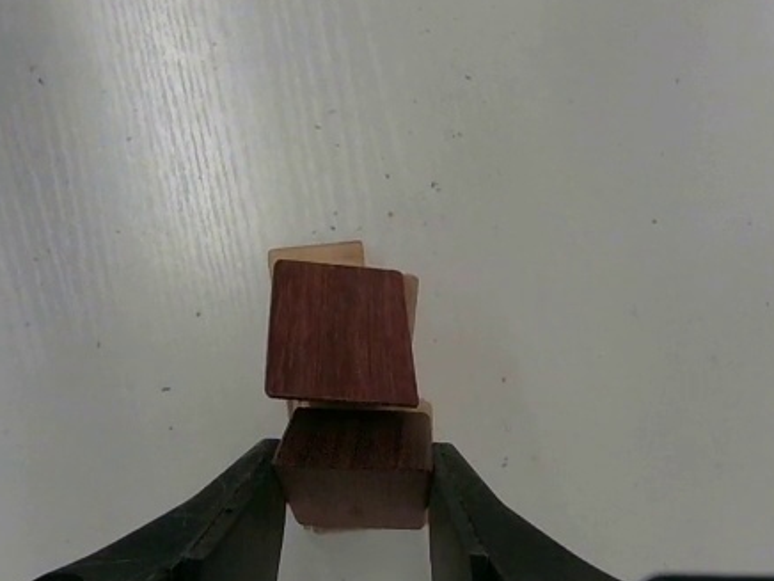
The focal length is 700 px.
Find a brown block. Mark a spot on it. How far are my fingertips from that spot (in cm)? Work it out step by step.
Where the fingertips would meet: at (355, 458), depth ~ 14.9 cm
Brown block: at (338, 318), depth ~ 14.8 cm
Forward = object depth - fingertip depth = 14.8 - 14.9 = -0.1 cm
Right of the fingertips ~ -0.4 cm
Down from the fingertips ~ -3.0 cm
Total distance = sqrt(forward**2 + right**2 + down**2) = sqrt((-0.1)**2 + (-0.4)**2 + (-3.0)**2) = 3.0 cm
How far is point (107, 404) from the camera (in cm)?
22.4
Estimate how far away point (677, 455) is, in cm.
25.6
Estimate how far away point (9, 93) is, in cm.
21.5
